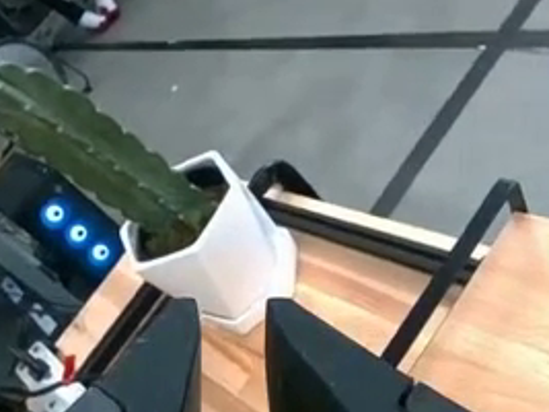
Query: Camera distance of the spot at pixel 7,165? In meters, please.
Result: 2.522m.
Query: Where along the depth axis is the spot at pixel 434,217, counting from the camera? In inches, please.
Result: 71.3in.
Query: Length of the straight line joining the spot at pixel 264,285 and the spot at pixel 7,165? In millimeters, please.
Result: 2133mm.
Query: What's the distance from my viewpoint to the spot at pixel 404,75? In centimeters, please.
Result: 228.8cm.
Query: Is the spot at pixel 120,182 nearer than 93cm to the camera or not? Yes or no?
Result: Yes.
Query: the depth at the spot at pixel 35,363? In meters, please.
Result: 0.821m.
